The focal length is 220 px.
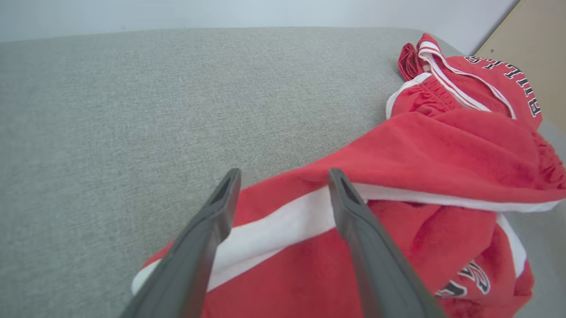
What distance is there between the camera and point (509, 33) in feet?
2.739

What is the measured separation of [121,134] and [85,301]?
98 mm

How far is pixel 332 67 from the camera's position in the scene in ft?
0.852

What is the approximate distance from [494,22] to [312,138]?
123.8 centimetres

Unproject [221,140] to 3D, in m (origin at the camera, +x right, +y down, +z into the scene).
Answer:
(-0.045, -0.014, 0.160)

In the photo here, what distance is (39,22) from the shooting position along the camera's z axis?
30.2 centimetres

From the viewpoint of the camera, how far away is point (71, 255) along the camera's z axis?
104mm

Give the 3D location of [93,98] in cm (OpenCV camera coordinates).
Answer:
(-14.5, -4.6, 16.2)

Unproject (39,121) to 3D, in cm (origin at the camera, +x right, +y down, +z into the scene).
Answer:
(-16.7, -2.6, 14.1)

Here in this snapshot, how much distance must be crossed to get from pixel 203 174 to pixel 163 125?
5.1 centimetres

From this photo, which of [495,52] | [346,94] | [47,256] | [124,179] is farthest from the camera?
[495,52]

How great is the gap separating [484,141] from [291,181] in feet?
0.388

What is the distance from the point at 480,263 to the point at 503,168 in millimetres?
56

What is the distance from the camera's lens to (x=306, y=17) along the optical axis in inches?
19.77

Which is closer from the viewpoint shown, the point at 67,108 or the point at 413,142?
the point at 413,142

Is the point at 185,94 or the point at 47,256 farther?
the point at 185,94

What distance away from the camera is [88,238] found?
0.110m

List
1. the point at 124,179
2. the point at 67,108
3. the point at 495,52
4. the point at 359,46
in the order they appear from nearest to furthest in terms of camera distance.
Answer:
the point at 124,179, the point at 67,108, the point at 359,46, the point at 495,52

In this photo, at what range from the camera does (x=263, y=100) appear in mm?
196

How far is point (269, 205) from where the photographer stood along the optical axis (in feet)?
0.354

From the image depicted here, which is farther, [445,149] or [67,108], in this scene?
[67,108]

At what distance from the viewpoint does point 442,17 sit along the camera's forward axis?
0.713 meters

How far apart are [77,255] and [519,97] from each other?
444mm
